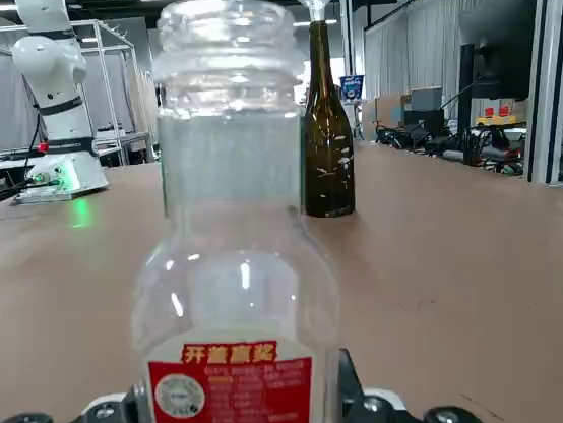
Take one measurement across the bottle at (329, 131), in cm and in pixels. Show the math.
Physical size ≈ 24.4 cm
Endpoints: (329, 58), (329, 217)
Size in the image = 217 − 58 = 159 px
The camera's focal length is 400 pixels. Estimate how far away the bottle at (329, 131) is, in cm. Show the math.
Distance = focal length × physical size ÷ size in the image = 400 × 24.4 ÷ 159 = 61.4 cm
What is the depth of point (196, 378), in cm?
9.4
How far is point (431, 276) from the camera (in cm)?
39.7
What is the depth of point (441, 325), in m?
0.31
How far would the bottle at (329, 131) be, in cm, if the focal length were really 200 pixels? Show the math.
Distance = focal length × physical size ÷ size in the image = 200 × 24.4 ÷ 159 = 30.7 cm
